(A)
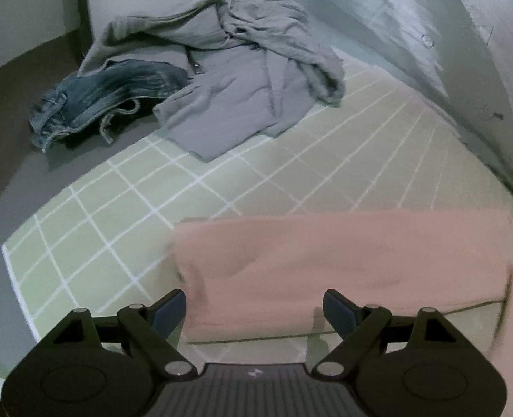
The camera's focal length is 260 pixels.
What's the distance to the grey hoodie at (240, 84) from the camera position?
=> 29.1 cm
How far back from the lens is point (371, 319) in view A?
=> 8.2 cm
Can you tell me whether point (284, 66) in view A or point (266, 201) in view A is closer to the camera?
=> point (266, 201) in view A
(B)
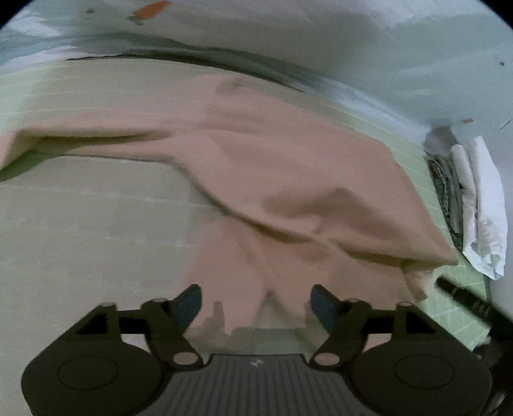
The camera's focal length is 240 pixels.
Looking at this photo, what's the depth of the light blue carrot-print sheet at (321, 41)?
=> 30.4 cm
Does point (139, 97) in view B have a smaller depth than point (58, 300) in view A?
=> no
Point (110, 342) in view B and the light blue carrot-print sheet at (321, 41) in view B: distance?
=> 46.7 cm
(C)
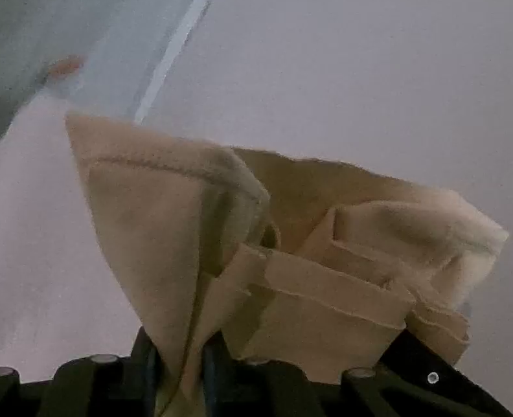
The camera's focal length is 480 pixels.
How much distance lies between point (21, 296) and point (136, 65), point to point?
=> 35.0 cm
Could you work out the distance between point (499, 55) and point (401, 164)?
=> 12.5 cm
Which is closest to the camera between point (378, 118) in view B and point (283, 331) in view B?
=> point (283, 331) in view B
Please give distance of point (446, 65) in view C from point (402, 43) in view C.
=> 4.6 cm
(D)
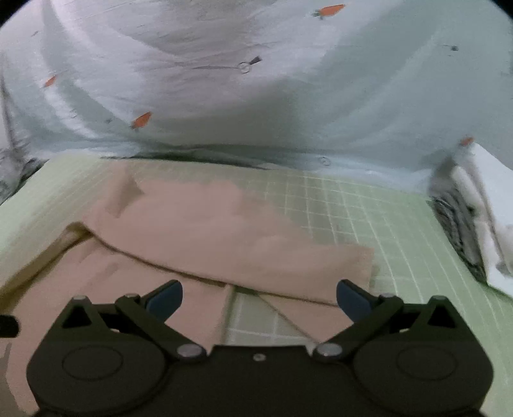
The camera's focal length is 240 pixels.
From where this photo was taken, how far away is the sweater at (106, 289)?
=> 22.7 cm
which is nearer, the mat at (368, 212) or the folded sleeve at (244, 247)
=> the folded sleeve
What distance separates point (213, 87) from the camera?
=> 43.6 cm
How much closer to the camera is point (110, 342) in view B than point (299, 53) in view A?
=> 25.3 cm
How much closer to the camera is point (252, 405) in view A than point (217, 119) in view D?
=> 43.3 cm
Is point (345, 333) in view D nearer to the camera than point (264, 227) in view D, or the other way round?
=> point (345, 333) in view D
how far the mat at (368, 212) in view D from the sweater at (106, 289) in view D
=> 44.0 cm
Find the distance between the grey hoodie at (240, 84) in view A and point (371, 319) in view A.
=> 29.3 cm
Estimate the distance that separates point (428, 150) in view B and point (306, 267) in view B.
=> 63.1 cm
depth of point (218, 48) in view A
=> 31.0 cm
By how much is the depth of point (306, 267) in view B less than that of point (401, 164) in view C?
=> 15.7 cm
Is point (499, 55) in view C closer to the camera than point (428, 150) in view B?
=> yes
